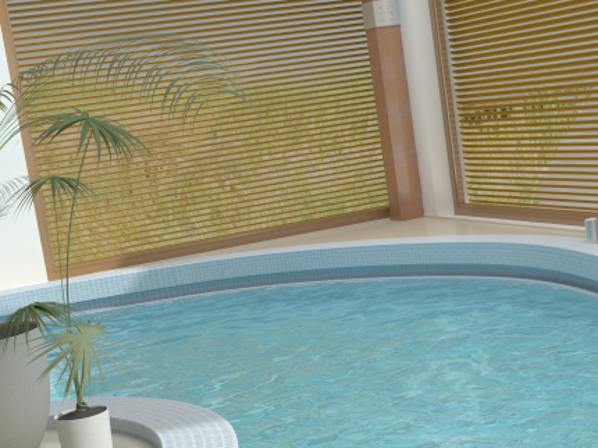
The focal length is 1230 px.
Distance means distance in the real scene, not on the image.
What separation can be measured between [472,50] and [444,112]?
2.45ft

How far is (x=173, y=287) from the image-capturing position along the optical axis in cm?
1263

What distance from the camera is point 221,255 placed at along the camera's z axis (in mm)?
12783

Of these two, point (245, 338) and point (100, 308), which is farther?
point (100, 308)

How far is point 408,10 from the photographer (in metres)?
13.8

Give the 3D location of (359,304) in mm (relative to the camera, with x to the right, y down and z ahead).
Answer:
(528, 698, 10714)

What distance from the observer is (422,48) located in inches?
543

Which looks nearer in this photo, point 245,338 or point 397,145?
point 245,338

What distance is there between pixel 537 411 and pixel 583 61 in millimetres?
5746

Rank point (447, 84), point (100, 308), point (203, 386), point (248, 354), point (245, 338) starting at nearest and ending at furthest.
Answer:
1. point (203, 386)
2. point (248, 354)
3. point (245, 338)
4. point (100, 308)
5. point (447, 84)

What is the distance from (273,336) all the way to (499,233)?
3164 millimetres

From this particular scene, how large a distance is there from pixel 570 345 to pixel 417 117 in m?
6.33

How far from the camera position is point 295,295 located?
38.2ft

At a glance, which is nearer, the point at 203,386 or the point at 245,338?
the point at 203,386

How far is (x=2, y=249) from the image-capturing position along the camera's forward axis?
42.4 feet

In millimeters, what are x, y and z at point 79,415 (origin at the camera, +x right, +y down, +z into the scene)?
(-993, 869, 5597)

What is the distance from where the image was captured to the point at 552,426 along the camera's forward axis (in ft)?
20.7

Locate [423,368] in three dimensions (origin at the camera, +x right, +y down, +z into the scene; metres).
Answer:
(0.82, 0.94, 8.01)

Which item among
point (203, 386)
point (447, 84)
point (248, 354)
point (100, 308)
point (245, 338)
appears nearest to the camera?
point (203, 386)

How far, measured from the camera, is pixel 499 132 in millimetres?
13289

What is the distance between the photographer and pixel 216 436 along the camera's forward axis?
19.1ft

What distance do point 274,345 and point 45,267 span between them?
14.5ft

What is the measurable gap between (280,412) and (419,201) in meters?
7.11
